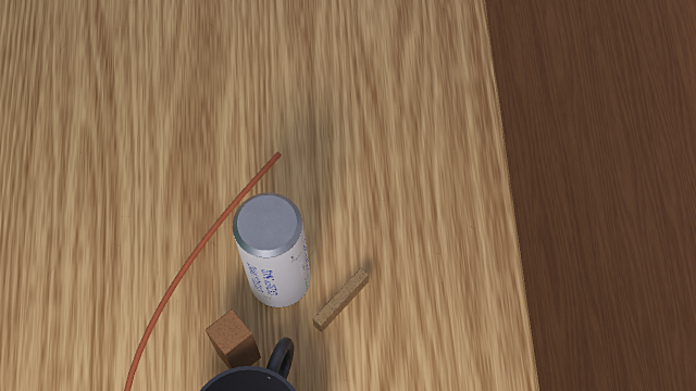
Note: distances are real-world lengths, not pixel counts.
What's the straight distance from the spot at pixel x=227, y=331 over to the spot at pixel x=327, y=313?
10 cm.
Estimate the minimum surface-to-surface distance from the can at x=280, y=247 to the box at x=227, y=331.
3 cm.
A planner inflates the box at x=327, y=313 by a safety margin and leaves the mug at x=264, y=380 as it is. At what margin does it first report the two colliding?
4 cm.
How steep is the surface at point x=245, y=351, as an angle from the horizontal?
90°.
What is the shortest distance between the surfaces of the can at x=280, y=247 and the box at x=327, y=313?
2 cm.
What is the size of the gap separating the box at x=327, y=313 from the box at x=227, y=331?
5 cm.
